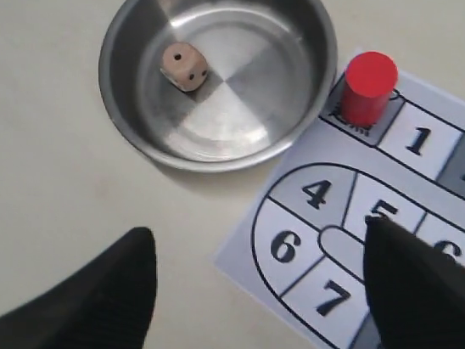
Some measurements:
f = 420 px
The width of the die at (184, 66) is 0.039 metres.
